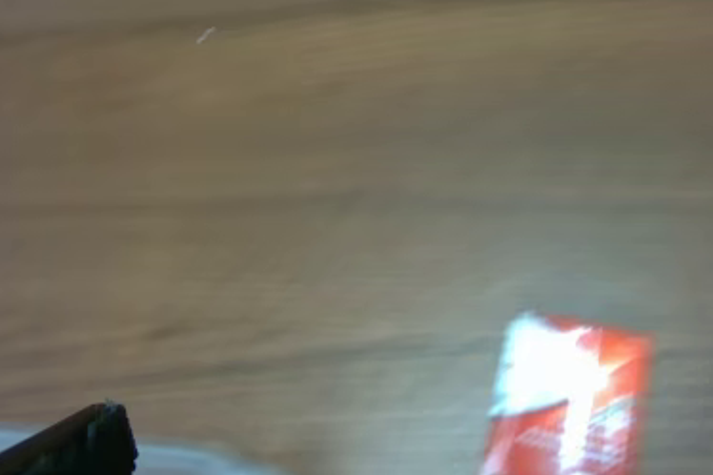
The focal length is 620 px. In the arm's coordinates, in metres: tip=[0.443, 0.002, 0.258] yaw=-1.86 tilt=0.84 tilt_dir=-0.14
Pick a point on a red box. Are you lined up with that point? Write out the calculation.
Red box: pixel (561, 454)
Where the gripper would land if lowered vertically: (494, 464)
Gap right in the image ≈ 0.033 m
Gap up in the image ≈ 0.005 m
Image right, in the arm's axes = (cos(yaw), sin(yaw)) = (cos(-1.86), sin(-1.86)) = (-0.285, -0.958)
Image up, in the arm's axes = (-sin(yaw), cos(yaw)) = (0.958, -0.285)
Move = gap right × image right + gap up × image up = 0.033 × (-0.285, -0.958) + 0.005 × (0.958, -0.285) = (-0.005, -0.033) m
New position = tip + move = (0.443, 0.002) + (-0.005, -0.033) = (0.438, -0.031) m
Length of the move = √((-0.005)² + (-0.033)²) = 0.033 m
Lined up (within 0.02 m)? 0.033 ≥ 0.02, so no
